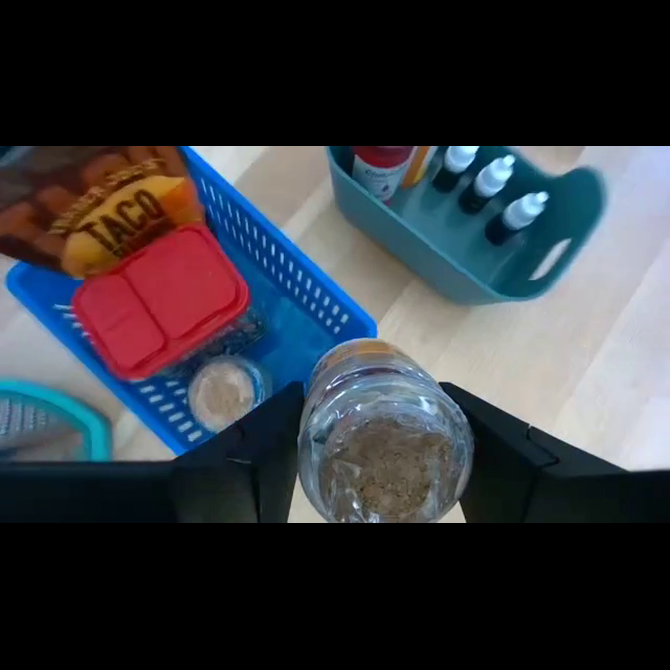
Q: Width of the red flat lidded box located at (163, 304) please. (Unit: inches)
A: 2.6
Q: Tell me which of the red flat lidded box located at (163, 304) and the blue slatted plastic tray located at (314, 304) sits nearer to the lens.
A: red flat lidded box
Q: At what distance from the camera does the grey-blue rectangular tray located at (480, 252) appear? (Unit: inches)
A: 9.7
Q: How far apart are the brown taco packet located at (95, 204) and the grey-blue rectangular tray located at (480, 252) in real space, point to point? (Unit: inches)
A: 9.0
